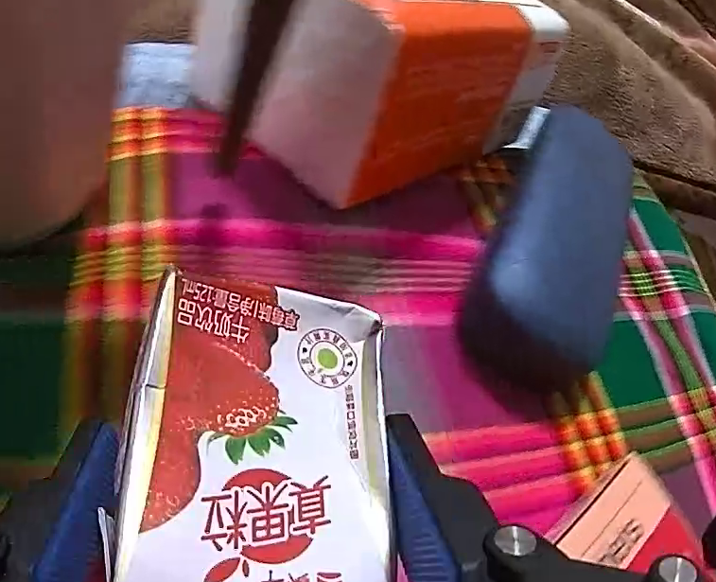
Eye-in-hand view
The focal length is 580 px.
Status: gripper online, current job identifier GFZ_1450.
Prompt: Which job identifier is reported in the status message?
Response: The reported job identifier is GFZ_1450.

Prompt: Under 0.043 meters from the camera, the white strawberry-printed milk carton seen at column 256, row 467?
Response: no

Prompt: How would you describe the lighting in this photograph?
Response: Bright, with strong shadows

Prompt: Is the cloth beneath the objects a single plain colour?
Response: No, the cloth has a multicoloured plaid pattern.

Prompt: Tell me which of pixel column 40, row 343 and pixel column 367, row 570 is more distant from the lens.
Response: pixel column 40, row 343

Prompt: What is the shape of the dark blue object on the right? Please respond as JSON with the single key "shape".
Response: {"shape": "elongated with rounded ends"}

Prompt: Judging from the image, how far is the flat red tablet box seen at column 616, row 523 from pixel column 40, row 343, in meters?
Response: around 0.158 meters

